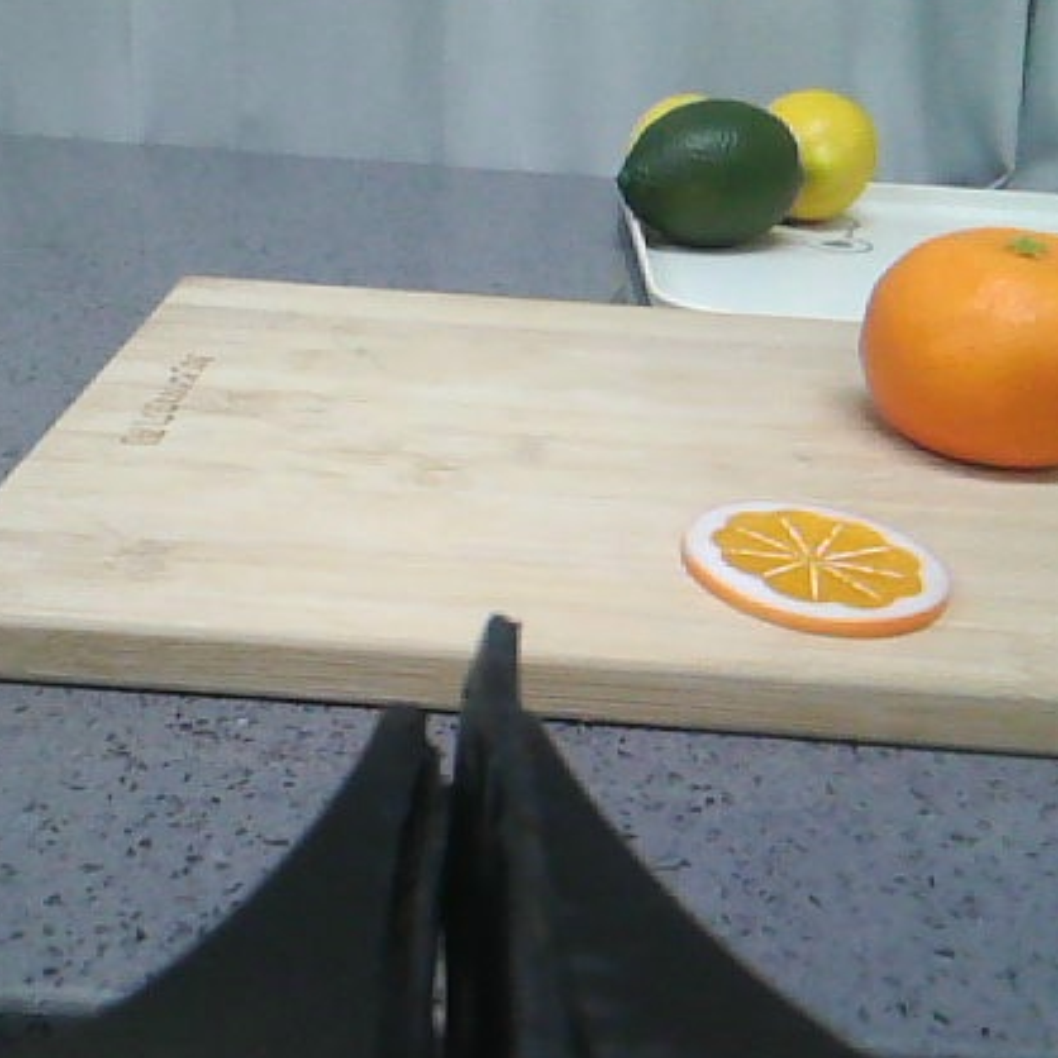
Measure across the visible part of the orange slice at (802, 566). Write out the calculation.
True size ≈ 5.8 cm
Edge pixels: (683, 542), (946, 595)
Size in the image = √((946 - 683)² + (595 - 542)²) = 268 px
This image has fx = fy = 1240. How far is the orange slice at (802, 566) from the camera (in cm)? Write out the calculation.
Distance from the camera = focal length · true size / size in the image = 1240 · 5.8 / 268 = 26.8 cm
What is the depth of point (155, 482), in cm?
30.9
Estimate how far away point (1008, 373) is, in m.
0.325
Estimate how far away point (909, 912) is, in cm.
21.3
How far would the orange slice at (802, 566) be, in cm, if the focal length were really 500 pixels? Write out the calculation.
Distance from the camera = focal length · true size / size in the image = 500 · 5.8 / 268 = 10.8 cm
